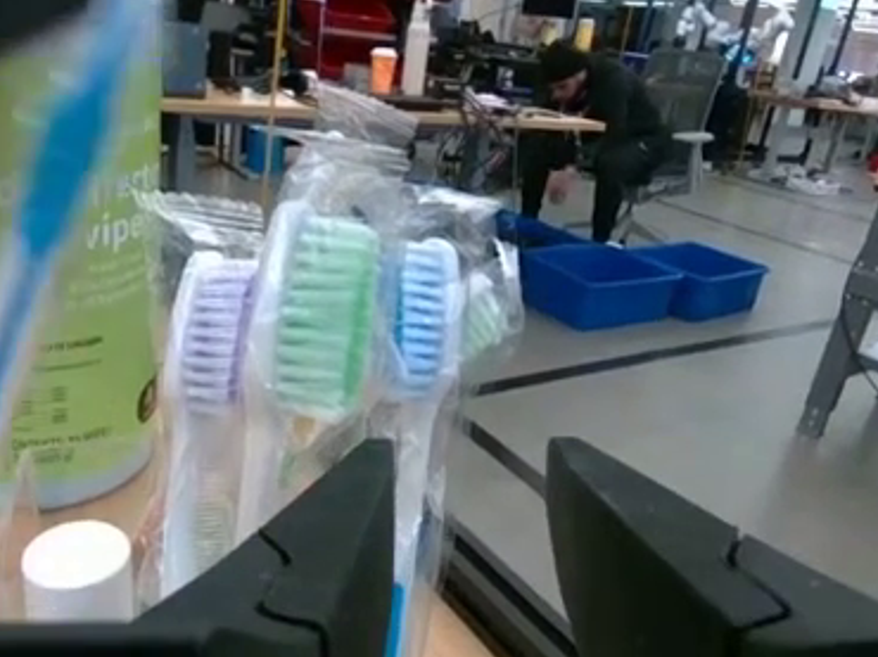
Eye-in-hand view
Q: How much should the claw move across and up or down to aim at the white-capped tube in centimetres? Answer in a sentence.
A: The offset is 7.8 cm left and 4.8 cm down.
Q: Estimate the camera's range to the white-capped tube. Report lengths in centimetres. Answer in a sentence.
A: Its depth is about 16.2 cm.
